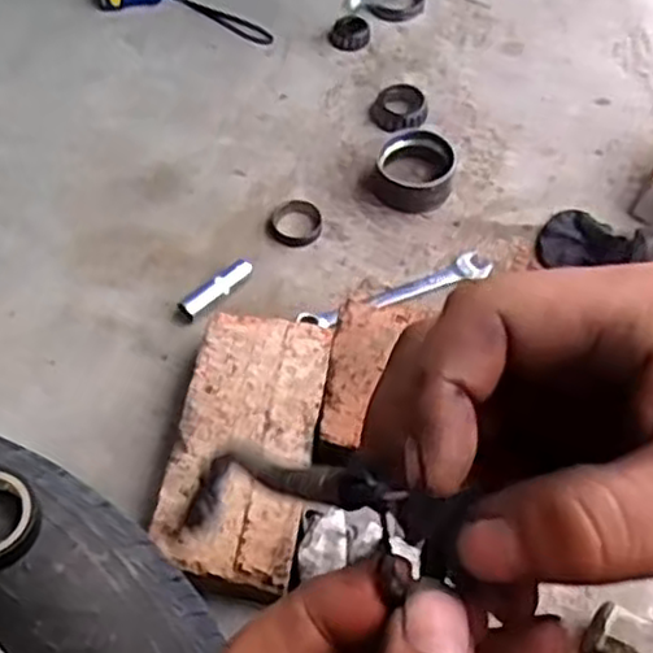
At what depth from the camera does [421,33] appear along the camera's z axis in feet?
3.284

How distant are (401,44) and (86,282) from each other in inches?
17.56

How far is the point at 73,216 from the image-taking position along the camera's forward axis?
0.851m

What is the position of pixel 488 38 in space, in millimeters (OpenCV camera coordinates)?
(179, -321, 1009)

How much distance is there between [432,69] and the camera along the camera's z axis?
38.09 inches

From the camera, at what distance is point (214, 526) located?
24.99 inches

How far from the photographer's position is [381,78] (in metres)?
0.954

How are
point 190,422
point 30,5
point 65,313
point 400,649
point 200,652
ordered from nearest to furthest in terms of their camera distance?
point 400,649, point 200,652, point 190,422, point 65,313, point 30,5

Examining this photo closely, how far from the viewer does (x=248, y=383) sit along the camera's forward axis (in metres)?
0.696

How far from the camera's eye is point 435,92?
0.947 metres

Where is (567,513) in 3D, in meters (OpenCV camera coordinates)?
(0.050, 0.039, 0.184)

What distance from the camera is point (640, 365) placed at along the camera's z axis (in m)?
0.200

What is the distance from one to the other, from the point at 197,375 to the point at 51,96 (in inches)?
15.91

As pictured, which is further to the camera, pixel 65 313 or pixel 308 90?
pixel 308 90

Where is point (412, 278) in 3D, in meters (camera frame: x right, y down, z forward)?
(0.079, -0.045, 0.828)

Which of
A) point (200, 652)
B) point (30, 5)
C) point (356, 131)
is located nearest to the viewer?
point (200, 652)

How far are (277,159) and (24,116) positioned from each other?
28.1cm

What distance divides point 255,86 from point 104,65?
16.8 centimetres

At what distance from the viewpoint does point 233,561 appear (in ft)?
2.049

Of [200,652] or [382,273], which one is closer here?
[200,652]

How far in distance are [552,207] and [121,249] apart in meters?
0.422

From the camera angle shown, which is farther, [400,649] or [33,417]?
[33,417]

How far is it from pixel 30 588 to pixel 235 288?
0.396 m
